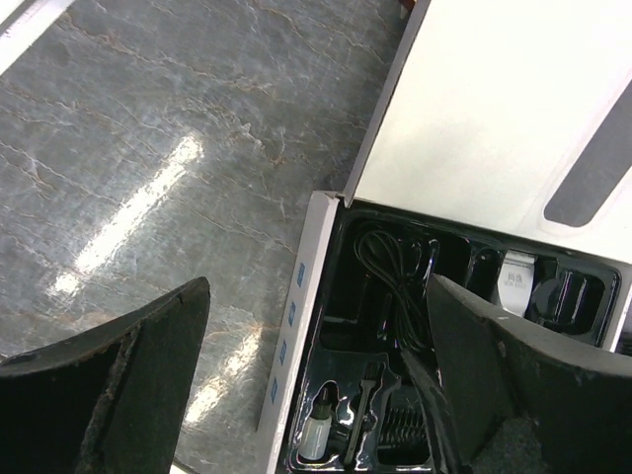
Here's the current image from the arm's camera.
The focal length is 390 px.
Q: Say the depth of pixel (524, 364).
A: 77 millimetres.
Q: Compute the norm of the vector from pixel (473, 452) to pixel (524, 364).
A: 42 millimetres.
Q: I'm trying to figure out how much farther back pixel (417, 433) is than pixel (131, 65). Any idea?
A: 47 millimetres.
